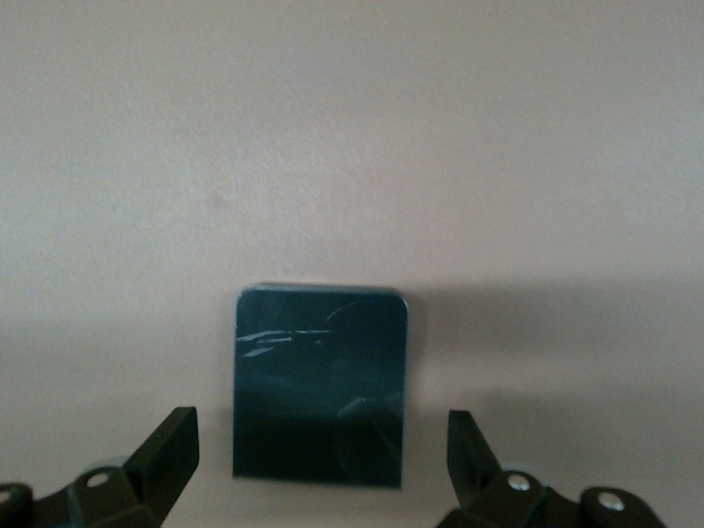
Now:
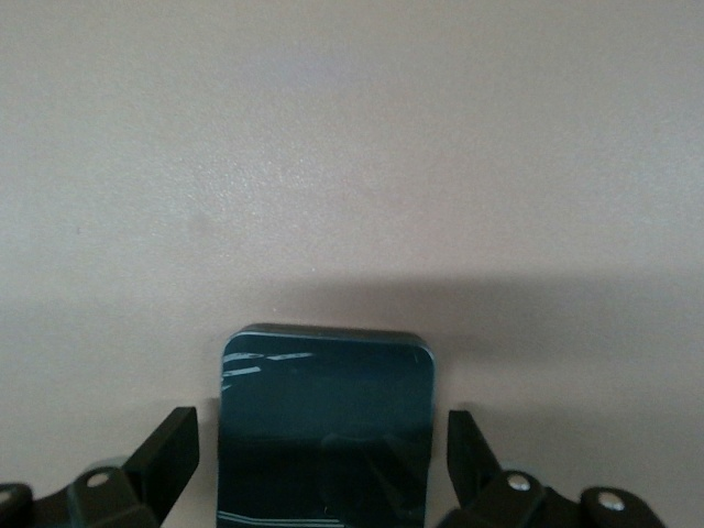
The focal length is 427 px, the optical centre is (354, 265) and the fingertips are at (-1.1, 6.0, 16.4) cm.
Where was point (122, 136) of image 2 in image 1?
[149, 130]
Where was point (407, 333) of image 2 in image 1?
[388, 288]
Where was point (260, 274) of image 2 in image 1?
[265, 242]
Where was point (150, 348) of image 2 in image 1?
[175, 306]
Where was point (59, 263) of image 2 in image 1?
[100, 236]
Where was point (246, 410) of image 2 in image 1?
[257, 367]
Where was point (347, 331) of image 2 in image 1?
[338, 287]
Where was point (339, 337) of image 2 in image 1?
[331, 290]
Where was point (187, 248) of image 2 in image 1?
[204, 221]
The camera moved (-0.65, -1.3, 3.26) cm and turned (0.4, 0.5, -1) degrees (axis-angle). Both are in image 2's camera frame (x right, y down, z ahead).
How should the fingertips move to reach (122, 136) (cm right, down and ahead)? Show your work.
Same point in image 1: (149, 130)
Lens distortion: small
Without the rotation = (149, 130) rotated by (-0.4, -0.5, 1) degrees = (147, 129)
Disparity in x = 147 - 122 = 25 px
Pixels from centre = 147 - 354 = -207 px
Depth = (focal length × move right - pixels from centre × move ahead) / disparity = (427 × (-0.65) - (-207) × 3.26) / 25 = (-277.55 - (-674.82)) / 25 = 397.27 / 25 = 15.9 cm
Right of the camera = (x - centre x) × depth / focal length = (122 - 354) × 15.9 / 427 = -8.6 cm
Down from the camera = (y - centre y) × depth / focal length = (136 - 265) × 15.9 / 427 = -4.8 cm
Offset = (right, down, depth) - fingertips = (-8.6, -4.8, 15.9) - (-1.1, 6.0, 16.4) = (-7.5, -10.8, -0.5) cm
If I closed now, would that point be between the fingertips? no
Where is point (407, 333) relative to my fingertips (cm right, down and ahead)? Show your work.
Same point in image 1: (388, 288)
Lens distortion: small
Without the rotation = (388, 288) rotated by (-0.4, -0.5, 1) degrees = (384, 292)
Disparity in y = 292 - 333 = -41 px
Pixels from centre = 292 - 265 = 27 px
Depth = (focal length × move down - pixels from centre × move ahead) / disparity = (427 × (-1.3) - 27 × 3.26) / (-41) = (-555.1 - 88.02) / (-41) = -643.12 / (-41) = 15.7 cm
Right of the camera = (x - centre x) × depth / focal length = (407 - 354) × 15.7 / 427 = 1.9 cm
Down from the camera = (y - centre y) × depth / focal length = (333 - 265) × 15.7 / 427 = 2.5 cm
Offset = (right, down, depth) - fingertips = (1.9, 2.5, 15.7) - (-1.1, 6.0, 16.4) = (3.0, -3.5, -0.7) cm
If I closed now, would that point be between the fingertips? no
